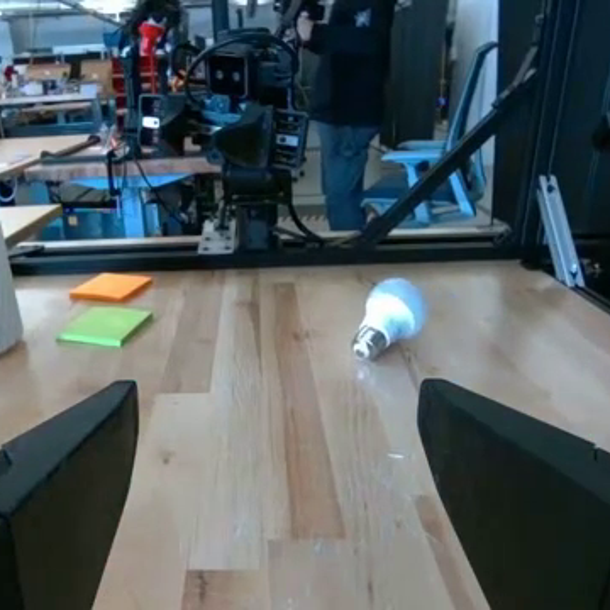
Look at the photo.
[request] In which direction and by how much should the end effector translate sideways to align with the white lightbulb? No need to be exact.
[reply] 0.13 metres right
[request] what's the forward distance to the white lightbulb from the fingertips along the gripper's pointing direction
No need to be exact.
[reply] 0.37 metres
